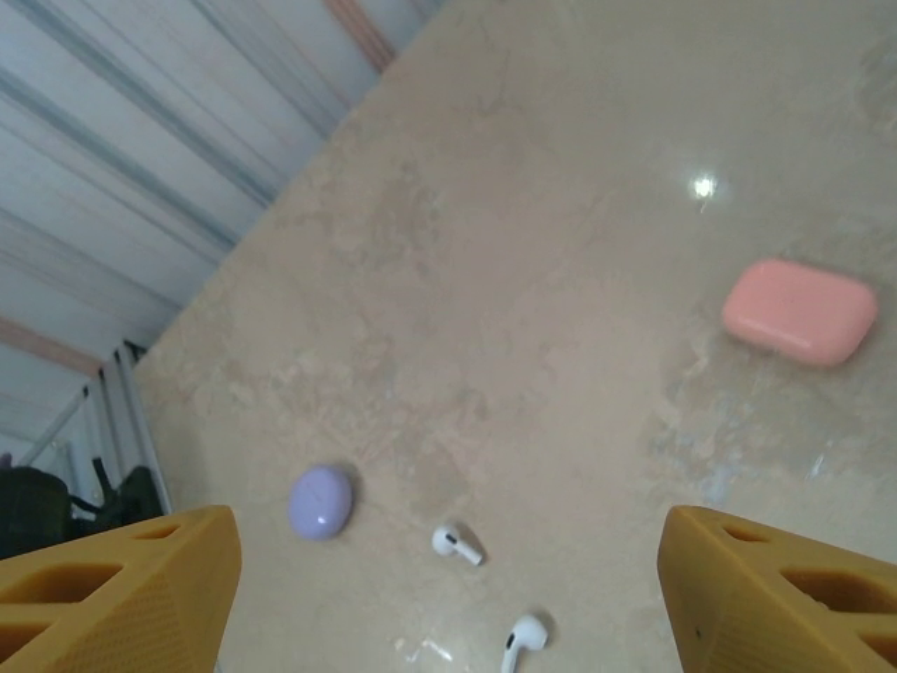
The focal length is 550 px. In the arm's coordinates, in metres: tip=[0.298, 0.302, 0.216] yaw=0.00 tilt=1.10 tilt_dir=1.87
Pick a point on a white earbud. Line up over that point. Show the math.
White earbud: pixel (446, 540)
Spot straight below the gripper: (684, 621)
Gap right in the image ≈ -0.117 m
Gap up in the image ≈ 0.044 m
Image right, in the arm's axes = (cos(yaw), sin(yaw)) = (cos(0.00), sin(0.00)) = (1.000, 0.000)
Image up, in the arm's axes = (-sin(yaw), cos(yaw)) = (0.000, 1.000)
Move = gap right · image right + gap up · image up = -0.117 · (1.000, 0.000) + 0.044 · (0.000, 1.000) = (-0.117, 0.044) m
Goal = tip + move = (0.298, 0.302) + (-0.117, 0.044) = (0.181, 0.346) m
Distance to move = √((-0.117)² + 0.044²) = 0.125 m
Lined up already (within 0.02 m)? 0.125 ≥ 0.02, so no
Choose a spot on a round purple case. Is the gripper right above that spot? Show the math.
Round purple case: pixel (323, 491)
Spot straight below the gripper: (684, 621)
Gap right in the image ≈ -0.211 m
Gap up in the image ≈ 0.083 m
Image right, in the arm's axes = (cos(yaw), sin(yaw)) = (cos(0.00), sin(0.00)) = (1.000, 0.000)
Image up, in the arm's axes = (-sin(yaw), cos(yaw)) = (0.000, 1.000)
Move = gap right · image right + gap up · image up = -0.211 · (1.000, 0.000) + 0.083 · (0.000, 1.000) = (-0.211, 0.083) m
Goal = tip + move = (0.298, 0.302) + (-0.211, 0.083) = (0.087, 0.385) m
Distance to move = √((-0.211)² + 0.083²) = 0.227 m
Lined up (within 0.02 m)? 0.227 ≥ 0.02, so no
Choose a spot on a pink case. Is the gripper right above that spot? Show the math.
Pink case: pixel (802, 311)
Spot straight below the gripper: (684, 621)
Gap right in the image ≈ 0.083 m
Gap up in the image ≈ 0.125 m
Image right, in the arm's axes = (cos(yaw), sin(yaw)) = (cos(0.00), sin(0.00)) = (1.000, 0.000)
Image up, in the arm's axes = (-sin(yaw), cos(yaw)) = (0.000, 1.000)
Move = gap right · image right + gap up · image up = 0.083 · (1.000, 0.000) + 0.125 · (0.000, 1.000) = (0.083, 0.125) m
Goal = tip + move = (0.298, 0.302) + (0.083, 0.125) = (0.381, 0.427) m
Distance to move = √(0.083² + 0.125²) = 0.150 m
Lined up (within 0.02 m)? 0.150 ≥ 0.02, so no
